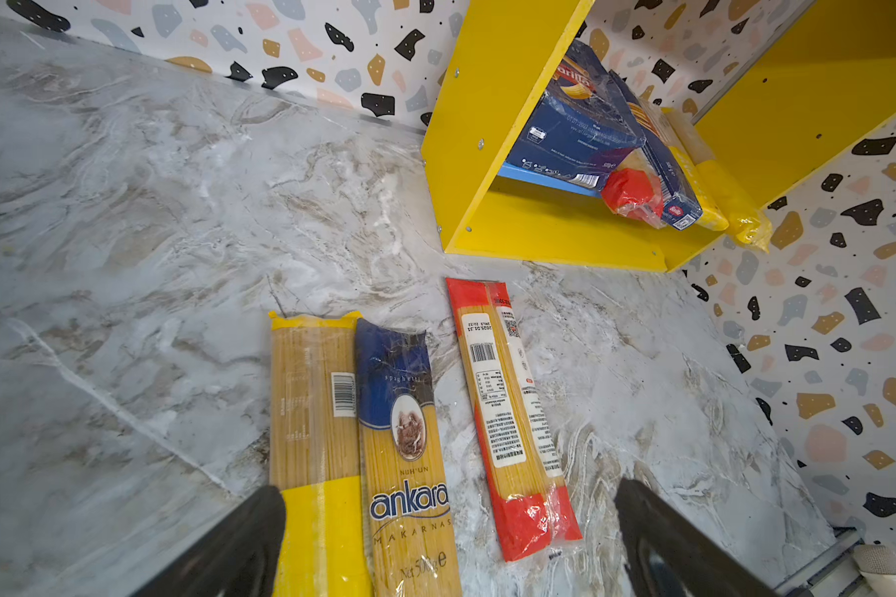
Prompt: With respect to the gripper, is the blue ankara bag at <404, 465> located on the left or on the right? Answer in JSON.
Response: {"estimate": "left"}

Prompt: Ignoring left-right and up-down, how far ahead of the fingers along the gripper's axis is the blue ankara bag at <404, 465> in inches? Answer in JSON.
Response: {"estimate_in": 5.7}

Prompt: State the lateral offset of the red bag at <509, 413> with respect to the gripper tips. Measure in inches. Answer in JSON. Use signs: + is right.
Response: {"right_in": 2.5}

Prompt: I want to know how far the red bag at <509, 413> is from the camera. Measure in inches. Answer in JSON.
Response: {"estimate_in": 14.3}

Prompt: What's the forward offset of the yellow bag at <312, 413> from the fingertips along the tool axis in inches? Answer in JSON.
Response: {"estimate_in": 6.3}

